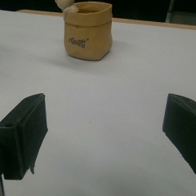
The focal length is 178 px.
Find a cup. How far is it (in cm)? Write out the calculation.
Pixel: (88, 30)
Edges: (64, 30), (110, 30)
Span in the image = 110 - 64 = 46 px
Real span ≈ 7.4 cm
Depth = focal length · real span / span in the image = 178 · 7.4 / 46 = 28.6 cm
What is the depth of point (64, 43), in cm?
30.7
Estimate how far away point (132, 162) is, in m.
0.158
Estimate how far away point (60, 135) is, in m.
0.187
